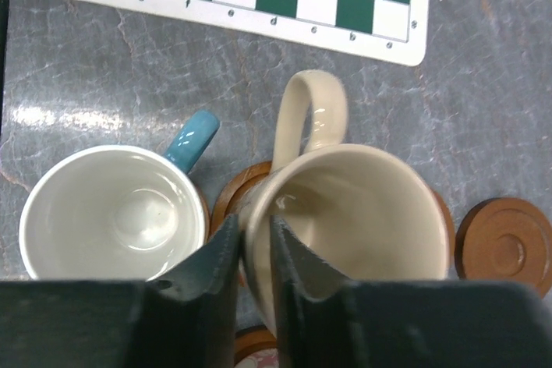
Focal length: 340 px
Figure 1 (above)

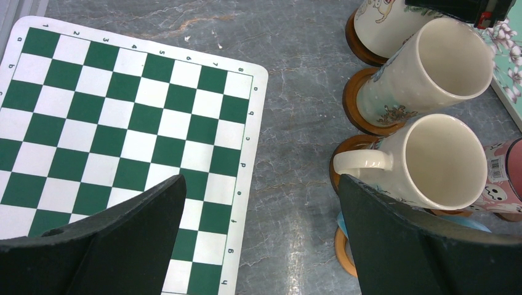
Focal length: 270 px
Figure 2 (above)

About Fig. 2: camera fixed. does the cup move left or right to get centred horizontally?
left
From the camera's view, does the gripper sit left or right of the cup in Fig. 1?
right
